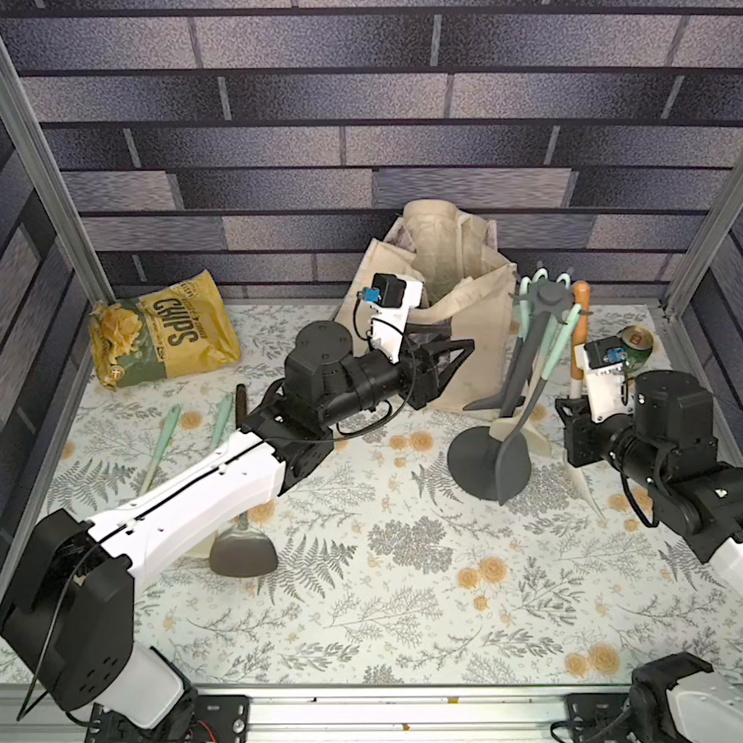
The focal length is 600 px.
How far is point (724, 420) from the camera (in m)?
1.11
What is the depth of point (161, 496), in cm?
50.3
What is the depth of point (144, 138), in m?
0.99
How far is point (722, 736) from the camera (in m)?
0.58
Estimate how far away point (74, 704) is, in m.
0.45
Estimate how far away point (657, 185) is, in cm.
107.3
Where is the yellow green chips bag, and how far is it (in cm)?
(186, 325), 109.7 cm
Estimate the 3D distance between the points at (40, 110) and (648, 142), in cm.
99.9
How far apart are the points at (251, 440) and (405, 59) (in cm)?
64.6
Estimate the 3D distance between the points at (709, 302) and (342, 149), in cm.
77.0
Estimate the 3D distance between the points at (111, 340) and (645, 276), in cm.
105.8
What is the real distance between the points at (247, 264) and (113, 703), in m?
0.82
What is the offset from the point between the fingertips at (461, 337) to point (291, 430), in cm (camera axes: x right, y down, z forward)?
-19.2, 9.8, -10.9
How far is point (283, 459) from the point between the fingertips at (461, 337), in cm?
27.1
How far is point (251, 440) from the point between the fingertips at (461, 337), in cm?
28.5
